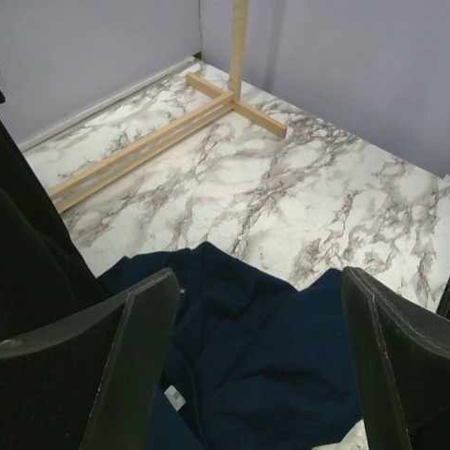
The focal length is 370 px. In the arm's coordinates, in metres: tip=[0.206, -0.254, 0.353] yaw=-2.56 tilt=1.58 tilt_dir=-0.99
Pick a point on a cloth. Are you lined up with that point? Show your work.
Cloth: at (260, 366)
Spot straight below the gripper: (231, 432)
Error right in the picture ≈ 0.026 m
Error up in the picture ≈ 0.062 m
Picture right, in the arm's axes = (cos(yaw), sin(yaw)) = (cos(-2.56), sin(-2.56)) = (-0.836, -0.549)
Picture up, in the arm's axes = (-sin(yaw), cos(yaw)) = (0.549, -0.836)
Move = error right · picture right + error up · picture up = 0.026 · (-0.836, -0.549) + 0.062 · (0.549, -0.836) = (0.012, -0.066) m
New position = tip + move = (0.206, -0.254) + (0.012, -0.066) = (0.218, -0.320) m
Distance to move = √(0.012² + (-0.066)²) = 0.067 m
Lined up (within 0.02 m)? 0.067 ≥ 0.02, so no
